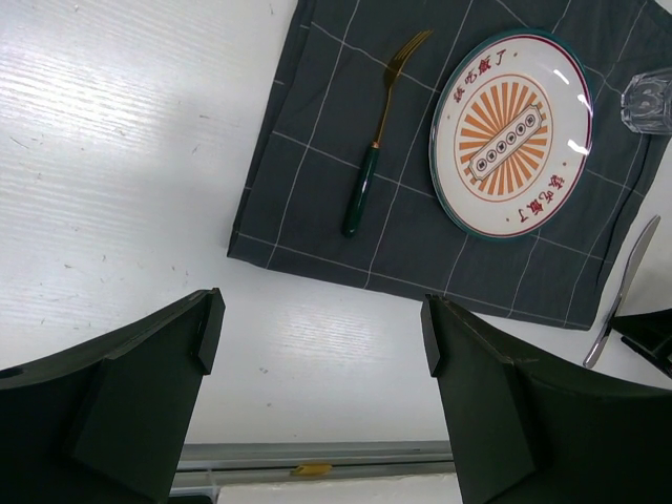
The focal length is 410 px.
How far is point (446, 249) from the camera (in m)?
0.427
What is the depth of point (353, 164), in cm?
36.8
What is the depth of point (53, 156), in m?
0.291
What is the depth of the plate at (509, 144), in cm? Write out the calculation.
True span ≈ 19.7 cm
Edge pixels: (510, 32), (510, 237)
Span in the image = 237 - 32 = 205 px
Depth = focal length · true span / span in the image = 410 · 19.7 / 205 = 39.4 cm
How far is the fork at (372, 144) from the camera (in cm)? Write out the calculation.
True span ≈ 17.4 cm
Edge pixels: (342, 225), (414, 36)
Span in the image = √((414 - 342)² + (225 - 36)²) = 202 px
Depth = focal length · true span / span in the image = 410 · 17.4 / 202 = 35.3 cm
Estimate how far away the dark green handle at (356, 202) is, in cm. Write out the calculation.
True span ≈ 8.8 cm
Edge pixels: (346, 237), (376, 142)
Span in the image = √((376 - 346)² + (237 - 142)²) = 100 px
Depth = focal length · true span / span in the image = 410 · 8.8 / 100 = 36.1 cm
